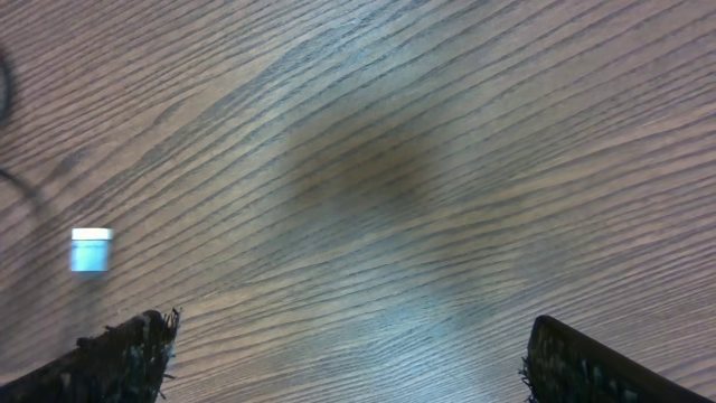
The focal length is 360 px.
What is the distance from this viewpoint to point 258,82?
8.33 inches

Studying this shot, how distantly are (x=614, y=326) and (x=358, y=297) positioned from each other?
0.171m

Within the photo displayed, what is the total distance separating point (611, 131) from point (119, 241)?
1.033 ft

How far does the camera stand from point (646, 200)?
0.218 metres

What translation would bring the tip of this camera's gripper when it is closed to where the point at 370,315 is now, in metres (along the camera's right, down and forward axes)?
(0.011, 0.043, 0.149)

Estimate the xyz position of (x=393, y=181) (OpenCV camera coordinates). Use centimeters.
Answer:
(2.4, -1.1, 22.2)

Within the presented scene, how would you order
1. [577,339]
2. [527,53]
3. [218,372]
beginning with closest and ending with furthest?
[577,339] → [527,53] → [218,372]

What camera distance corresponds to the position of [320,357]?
25.4cm

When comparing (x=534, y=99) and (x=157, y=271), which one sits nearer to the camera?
(x=534, y=99)

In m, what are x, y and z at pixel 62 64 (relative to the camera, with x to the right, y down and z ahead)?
(-0.174, -0.081, 0.214)

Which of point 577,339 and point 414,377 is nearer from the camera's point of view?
point 577,339

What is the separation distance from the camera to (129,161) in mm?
226

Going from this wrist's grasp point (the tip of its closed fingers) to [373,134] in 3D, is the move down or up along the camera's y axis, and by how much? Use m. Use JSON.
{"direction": "up", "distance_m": 0.073}

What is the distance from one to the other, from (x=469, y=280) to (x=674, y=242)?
12.7 cm

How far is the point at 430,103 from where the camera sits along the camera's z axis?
21.0cm

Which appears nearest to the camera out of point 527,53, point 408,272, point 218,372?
point 527,53

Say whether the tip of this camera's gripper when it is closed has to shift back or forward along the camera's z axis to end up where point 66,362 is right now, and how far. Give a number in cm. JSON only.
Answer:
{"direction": "back", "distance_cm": 2.9}

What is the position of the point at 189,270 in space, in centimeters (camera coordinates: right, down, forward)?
(-11.1, 4.7, 24.2)

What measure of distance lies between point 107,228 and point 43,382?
0.210m

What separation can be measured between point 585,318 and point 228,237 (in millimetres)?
241

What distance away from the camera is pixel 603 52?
0.199 metres

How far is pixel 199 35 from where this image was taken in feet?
0.679

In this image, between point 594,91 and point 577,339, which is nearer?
point 577,339

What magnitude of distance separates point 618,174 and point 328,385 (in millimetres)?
235

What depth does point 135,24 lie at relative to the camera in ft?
0.679

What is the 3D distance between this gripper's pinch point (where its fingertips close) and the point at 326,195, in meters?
0.138

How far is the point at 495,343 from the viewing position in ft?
0.804
